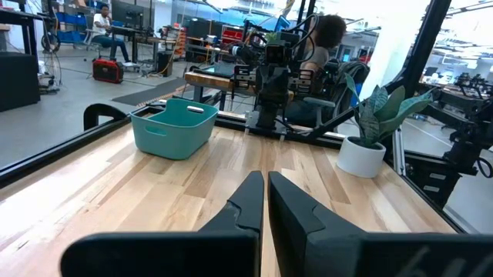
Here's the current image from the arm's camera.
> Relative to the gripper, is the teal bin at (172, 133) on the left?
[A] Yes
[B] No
[A]
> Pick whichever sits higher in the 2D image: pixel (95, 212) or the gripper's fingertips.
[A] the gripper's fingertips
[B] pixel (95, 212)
[A]
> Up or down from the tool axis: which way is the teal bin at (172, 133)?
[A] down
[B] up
[A]
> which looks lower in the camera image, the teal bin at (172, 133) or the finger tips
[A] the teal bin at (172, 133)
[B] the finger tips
[B]
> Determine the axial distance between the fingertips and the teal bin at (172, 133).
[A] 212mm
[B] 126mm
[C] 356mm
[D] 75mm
[C]
